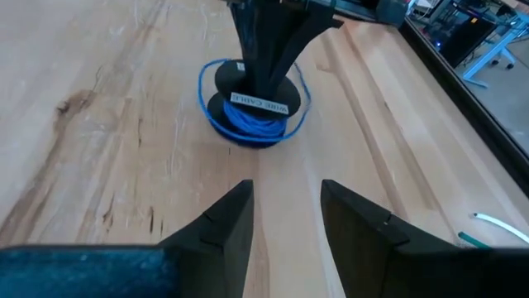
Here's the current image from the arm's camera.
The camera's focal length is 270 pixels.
Q: What forward advance puts the fingertips level with the round black plastic spool disc at pixel column 216, row 104? (in mm)
A: 115
Q: What forward advance puts the fingertips level with the blue coil at pixel column 267, row 128? (in mm)
A: 97
Q: Tell me the sideways offset of the blue coil at pixel column 267, row 128 relative to the end effector. (in mm) Positive means right.
A: -8
Q: Is the round black plastic spool disc at pixel column 216, row 104 positioned to the left or right of the gripper in this frame?
A: left
